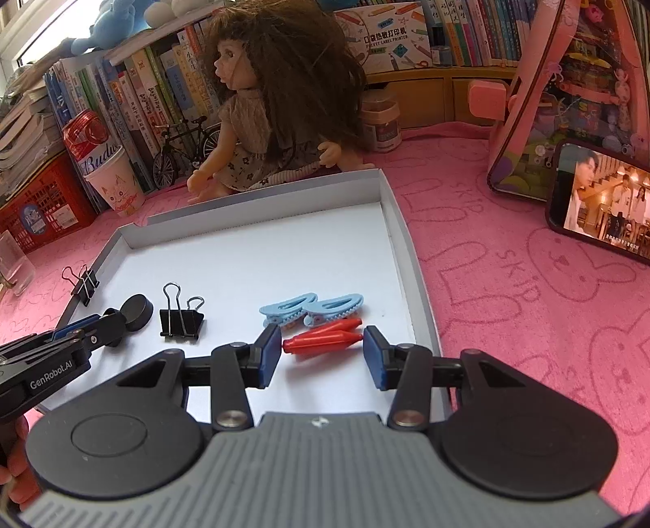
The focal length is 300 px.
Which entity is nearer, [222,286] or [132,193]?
[222,286]

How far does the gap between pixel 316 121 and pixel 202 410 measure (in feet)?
0.903

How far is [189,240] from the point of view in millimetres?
299

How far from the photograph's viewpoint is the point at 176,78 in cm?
37.0

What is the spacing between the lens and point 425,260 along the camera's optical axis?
0.712 feet

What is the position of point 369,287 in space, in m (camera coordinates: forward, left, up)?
(0.207, -0.033, -0.020)

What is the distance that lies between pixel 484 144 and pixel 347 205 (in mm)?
214

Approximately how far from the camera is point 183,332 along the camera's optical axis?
20.1 centimetres

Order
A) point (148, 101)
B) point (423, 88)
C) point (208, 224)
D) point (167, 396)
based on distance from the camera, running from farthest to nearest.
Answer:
1. point (148, 101)
2. point (423, 88)
3. point (208, 224)
4. point (167, 396)

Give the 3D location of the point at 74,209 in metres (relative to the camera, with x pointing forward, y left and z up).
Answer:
(0.423, 0.460, 0.093)

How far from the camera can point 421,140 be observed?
1.201ft

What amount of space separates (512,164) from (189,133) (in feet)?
1.421

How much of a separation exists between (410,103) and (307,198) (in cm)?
21.8

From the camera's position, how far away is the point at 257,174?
351 mm

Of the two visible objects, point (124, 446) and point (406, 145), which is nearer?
point (124, 446)

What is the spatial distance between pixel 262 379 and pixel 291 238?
18.0cm

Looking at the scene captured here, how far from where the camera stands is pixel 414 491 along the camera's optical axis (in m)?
0.036

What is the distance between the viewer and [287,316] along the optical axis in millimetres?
188

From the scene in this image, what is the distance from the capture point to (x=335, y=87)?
0.865 ft

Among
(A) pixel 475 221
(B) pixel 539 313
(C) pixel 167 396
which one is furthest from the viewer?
(A) pixel 475 221

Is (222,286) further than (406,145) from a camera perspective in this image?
No

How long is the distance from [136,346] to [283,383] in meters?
0.134

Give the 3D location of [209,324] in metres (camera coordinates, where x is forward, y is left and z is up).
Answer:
(0.213, 0.083, -0.049)
